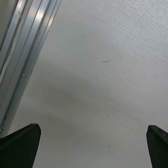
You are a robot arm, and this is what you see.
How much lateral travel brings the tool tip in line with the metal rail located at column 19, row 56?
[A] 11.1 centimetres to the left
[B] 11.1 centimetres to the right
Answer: A
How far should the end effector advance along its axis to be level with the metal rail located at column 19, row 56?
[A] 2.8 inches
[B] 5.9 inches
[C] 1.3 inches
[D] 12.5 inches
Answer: B
